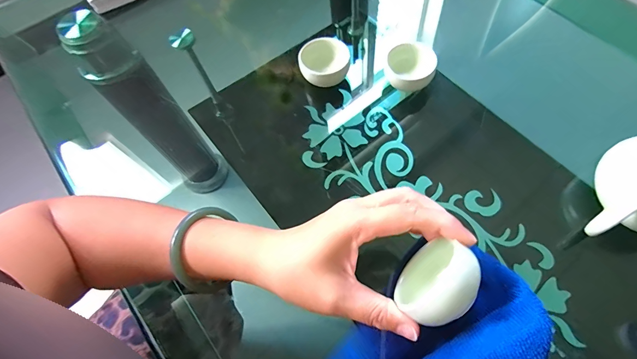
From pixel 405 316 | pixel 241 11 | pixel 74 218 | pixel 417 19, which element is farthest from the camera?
pixel 417 19

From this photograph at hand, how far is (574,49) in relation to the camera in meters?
0.515

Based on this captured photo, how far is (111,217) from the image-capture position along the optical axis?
27.3 cm

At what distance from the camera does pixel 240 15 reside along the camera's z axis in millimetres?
603

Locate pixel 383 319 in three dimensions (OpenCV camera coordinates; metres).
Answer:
(0.040, 0.087, 0.198)

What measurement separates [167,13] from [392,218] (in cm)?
54.0

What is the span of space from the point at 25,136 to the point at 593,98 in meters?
1.533

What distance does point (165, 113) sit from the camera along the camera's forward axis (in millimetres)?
656

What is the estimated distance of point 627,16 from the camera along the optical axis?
457 mm

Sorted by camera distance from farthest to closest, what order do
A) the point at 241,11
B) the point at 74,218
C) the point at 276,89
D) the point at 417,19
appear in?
1. the point at 417,19
2. the point at 276,89
3. the point at 241,11
4. the point at 74,218

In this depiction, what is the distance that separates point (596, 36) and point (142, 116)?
2.536 feet

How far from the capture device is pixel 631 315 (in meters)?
0.448

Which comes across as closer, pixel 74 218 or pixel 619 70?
pixel 74 218

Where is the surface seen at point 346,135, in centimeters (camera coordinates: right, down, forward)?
(4.9, -7.4, 56.3)

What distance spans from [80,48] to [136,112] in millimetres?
142

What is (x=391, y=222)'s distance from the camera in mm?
201

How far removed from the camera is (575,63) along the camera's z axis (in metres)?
0.518

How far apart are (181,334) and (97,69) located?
0.395m

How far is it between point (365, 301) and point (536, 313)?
0.099 m

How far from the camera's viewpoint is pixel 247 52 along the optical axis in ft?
2.029

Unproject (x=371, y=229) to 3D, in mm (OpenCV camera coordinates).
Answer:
(34, 32, 204)

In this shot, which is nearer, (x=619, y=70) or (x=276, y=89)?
(x=619, y=70)

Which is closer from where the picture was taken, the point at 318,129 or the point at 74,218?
the point at 74,218
